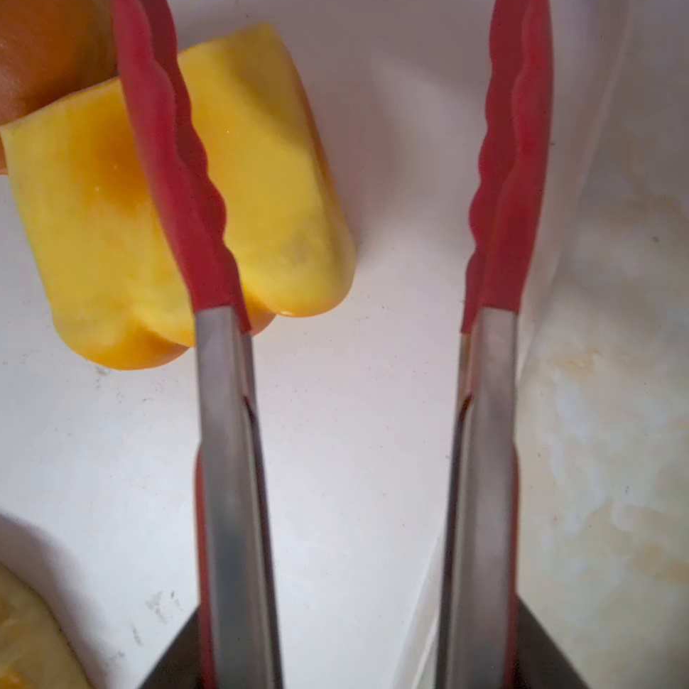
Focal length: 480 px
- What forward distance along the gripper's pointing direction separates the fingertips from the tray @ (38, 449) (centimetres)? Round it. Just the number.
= 11
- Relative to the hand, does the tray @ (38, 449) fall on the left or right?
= left
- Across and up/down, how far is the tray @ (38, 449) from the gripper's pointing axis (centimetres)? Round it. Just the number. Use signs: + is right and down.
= (-14, 5)
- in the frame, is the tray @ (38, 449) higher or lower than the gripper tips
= higher
